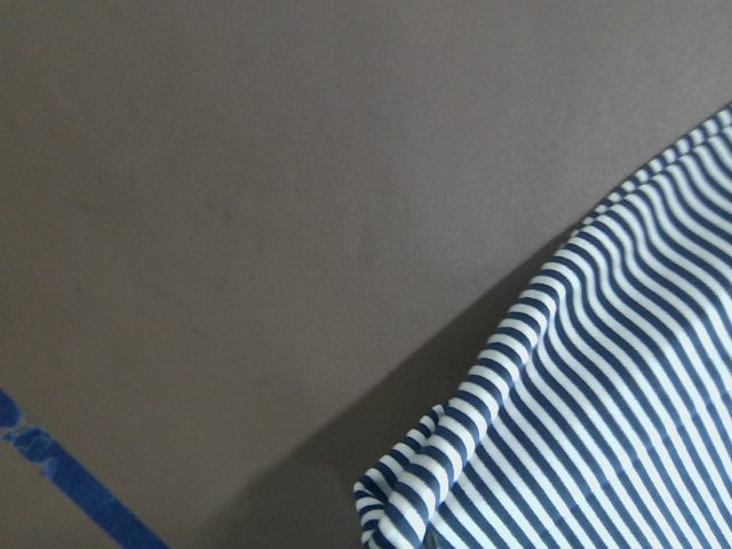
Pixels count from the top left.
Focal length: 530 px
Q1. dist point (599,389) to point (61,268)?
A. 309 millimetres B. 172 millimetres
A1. B

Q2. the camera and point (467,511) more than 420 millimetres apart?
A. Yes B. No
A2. B

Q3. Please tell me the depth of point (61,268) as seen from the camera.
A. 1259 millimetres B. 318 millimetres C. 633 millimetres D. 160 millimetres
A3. D

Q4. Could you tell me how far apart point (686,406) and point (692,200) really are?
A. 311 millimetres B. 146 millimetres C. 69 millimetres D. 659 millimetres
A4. C

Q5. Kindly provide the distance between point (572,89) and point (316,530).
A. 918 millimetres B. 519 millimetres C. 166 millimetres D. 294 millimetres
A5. C

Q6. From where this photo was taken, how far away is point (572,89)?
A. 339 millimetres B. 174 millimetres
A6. B

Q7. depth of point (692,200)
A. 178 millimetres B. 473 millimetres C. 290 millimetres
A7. A

